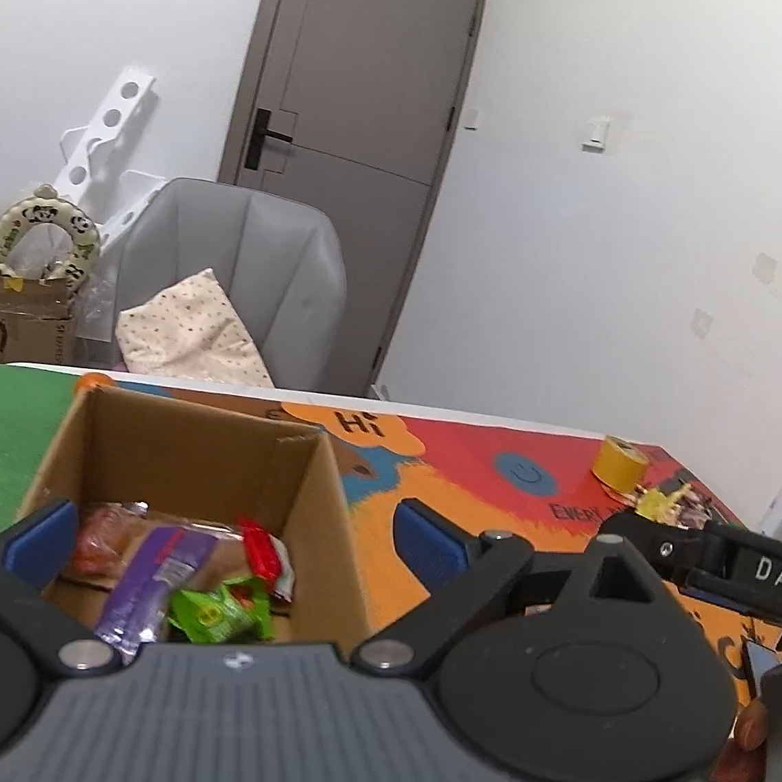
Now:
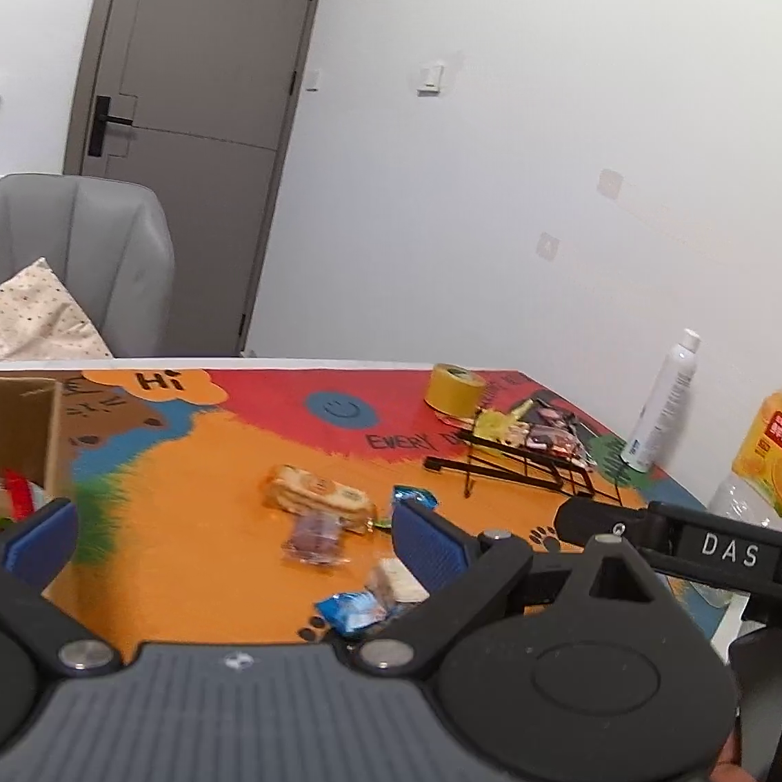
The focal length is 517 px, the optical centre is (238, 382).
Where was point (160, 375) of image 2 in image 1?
[358, 417]
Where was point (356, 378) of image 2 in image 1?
[532, 441]
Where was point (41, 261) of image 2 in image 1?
[207, 272]
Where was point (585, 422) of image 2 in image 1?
[718, 507]
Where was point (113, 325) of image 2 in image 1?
[273, 348]
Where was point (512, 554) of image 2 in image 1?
on the gripper
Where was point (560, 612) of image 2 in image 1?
on the gripper
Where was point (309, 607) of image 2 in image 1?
hidden
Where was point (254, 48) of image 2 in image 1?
[415, 79]
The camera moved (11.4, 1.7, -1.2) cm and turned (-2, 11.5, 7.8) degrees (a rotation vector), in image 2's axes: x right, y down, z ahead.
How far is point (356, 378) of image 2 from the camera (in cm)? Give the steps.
Match in image 1: (532, 441)
Lens distortion: too large to triangulate
Estimated depth ≈ 71.3 cm
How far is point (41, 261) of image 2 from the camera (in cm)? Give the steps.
Match in image 1: (207, 272)
Lens distortion: too large to triangulate
Estimated depth ≈ 101.1 cm
